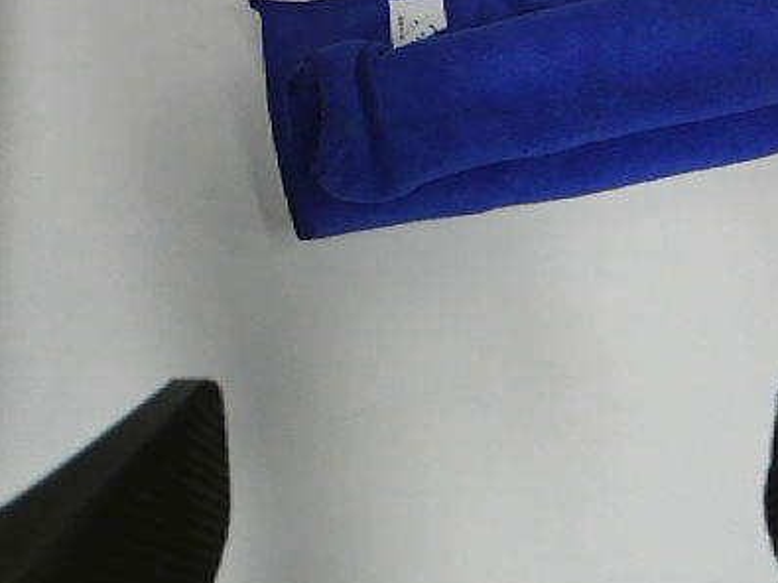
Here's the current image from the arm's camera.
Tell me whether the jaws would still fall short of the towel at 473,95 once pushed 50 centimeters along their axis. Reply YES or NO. NO
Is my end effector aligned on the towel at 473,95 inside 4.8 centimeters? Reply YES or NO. YES
